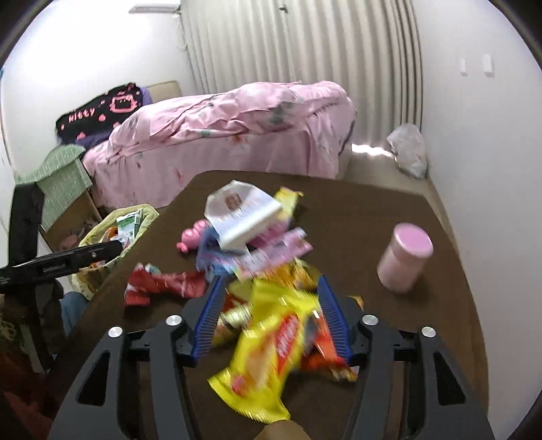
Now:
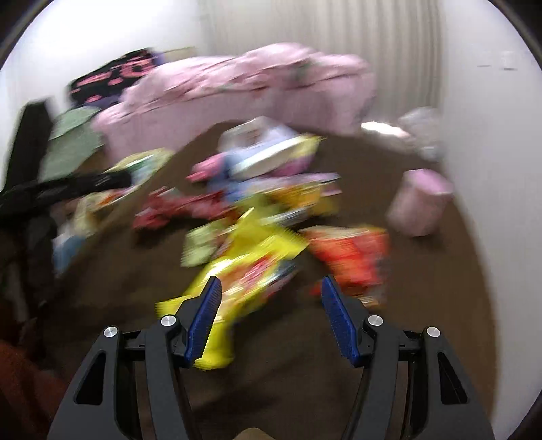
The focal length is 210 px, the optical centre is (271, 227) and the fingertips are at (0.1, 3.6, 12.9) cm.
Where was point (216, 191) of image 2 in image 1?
[201, 269]
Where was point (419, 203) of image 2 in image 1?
[402, 262]
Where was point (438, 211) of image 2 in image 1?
[420, 270]
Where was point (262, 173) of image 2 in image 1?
[246, 240]
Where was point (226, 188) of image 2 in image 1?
[212, 260]
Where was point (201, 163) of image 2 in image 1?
[187, 231]
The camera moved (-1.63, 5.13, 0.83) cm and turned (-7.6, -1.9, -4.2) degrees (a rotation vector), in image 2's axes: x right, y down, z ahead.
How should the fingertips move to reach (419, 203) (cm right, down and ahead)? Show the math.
In image 1: (402, 262)
Lens distortion: too large to triangulate
Estimated depth ≈ 18.9 cm
Right of the camera ≈ 16.4 cm
Down from the camera ≈ -2.7 cm
Offset = (right, down, depth) − fingertips = (16.4, -2.7, 18.9) − (0.1, 3.6, 12.9) = (16.3, -6.3, 6.0) cm
If I closed now, would that point be between the fingertips? no
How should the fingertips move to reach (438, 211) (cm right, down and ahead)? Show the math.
In image 1: (420, 270)
Lens distortion: too large to triangulate
Estimated depth ≈ 18.7 cm
Right of the camera ≈ 19.6 cm
Down from the camera ≈ -1.9 cm
Offset = (right, down, depth) − fingertips = (19.6, -1.9, 18.7) − (0.1, 3.6, 12.9) = (19.5, -5.5, 5.8) cm
If I closed now, would that point be between the fingertips? no
